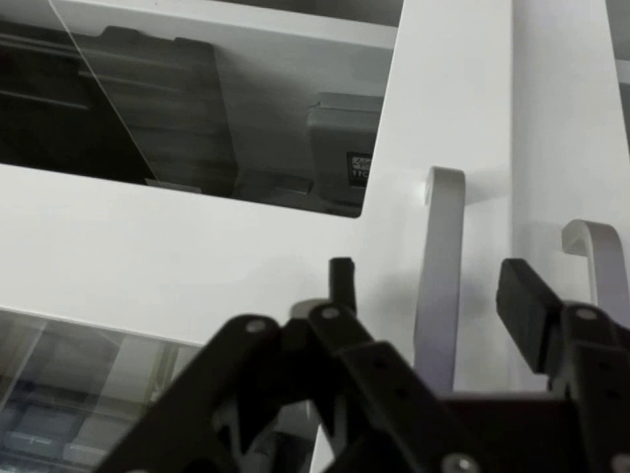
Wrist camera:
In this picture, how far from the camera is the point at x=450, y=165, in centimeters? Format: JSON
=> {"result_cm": 21.8}
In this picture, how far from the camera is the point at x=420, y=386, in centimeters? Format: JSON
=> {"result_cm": 8.9}
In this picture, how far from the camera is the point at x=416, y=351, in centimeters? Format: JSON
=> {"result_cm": 14.9}
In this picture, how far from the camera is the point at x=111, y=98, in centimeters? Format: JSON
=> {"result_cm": 41.7}
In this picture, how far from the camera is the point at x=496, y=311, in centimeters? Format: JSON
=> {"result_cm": 18.1}
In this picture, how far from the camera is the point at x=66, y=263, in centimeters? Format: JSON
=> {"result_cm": 20.8}
